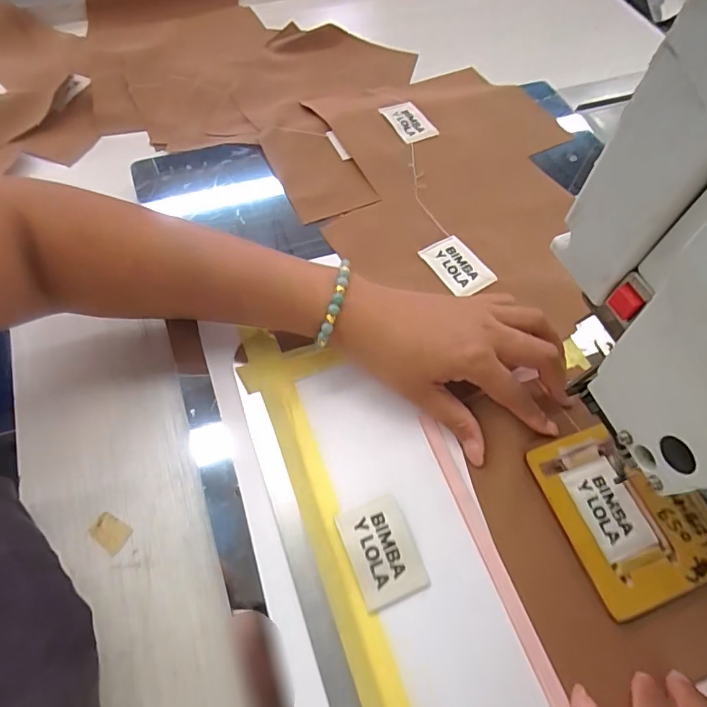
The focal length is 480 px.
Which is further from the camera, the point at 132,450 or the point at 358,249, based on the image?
the point at 358,249

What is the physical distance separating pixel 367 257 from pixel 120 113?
31.4cm

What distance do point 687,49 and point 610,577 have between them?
27.0 centimetres

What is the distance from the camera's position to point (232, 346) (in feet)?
1.16

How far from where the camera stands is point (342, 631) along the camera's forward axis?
10.80 inches

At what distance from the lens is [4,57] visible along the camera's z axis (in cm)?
53.3

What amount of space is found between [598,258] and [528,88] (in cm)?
42.0

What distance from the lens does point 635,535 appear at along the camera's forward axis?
301 millimetres

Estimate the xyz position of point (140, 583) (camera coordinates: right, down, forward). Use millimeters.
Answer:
(-130, 141, 295)

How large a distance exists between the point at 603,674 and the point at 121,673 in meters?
0.27

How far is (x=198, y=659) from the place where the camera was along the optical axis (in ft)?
0.93

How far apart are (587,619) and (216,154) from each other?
463 mm

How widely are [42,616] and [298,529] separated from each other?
15.6 cm

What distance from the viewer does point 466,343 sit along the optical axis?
0.30m

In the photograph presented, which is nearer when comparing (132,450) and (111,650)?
(111,650)

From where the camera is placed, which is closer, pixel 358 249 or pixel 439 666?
pixel 439 666

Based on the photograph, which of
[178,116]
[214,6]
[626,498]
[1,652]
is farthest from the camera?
[214,6]

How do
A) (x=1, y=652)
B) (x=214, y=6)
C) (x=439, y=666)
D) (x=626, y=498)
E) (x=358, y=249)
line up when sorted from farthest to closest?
(x=214, y=6) → (x=358, y=249) → (x=626, y=498) → (x=439, y=666) → (x=1, y=652)

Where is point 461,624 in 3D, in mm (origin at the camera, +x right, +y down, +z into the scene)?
(61, 153, 273)

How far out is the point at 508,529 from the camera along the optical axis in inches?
11.86

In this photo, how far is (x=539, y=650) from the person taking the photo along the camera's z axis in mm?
267

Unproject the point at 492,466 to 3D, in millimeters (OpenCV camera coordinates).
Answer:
(91, 74, 316)

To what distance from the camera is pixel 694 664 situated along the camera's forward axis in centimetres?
26.8
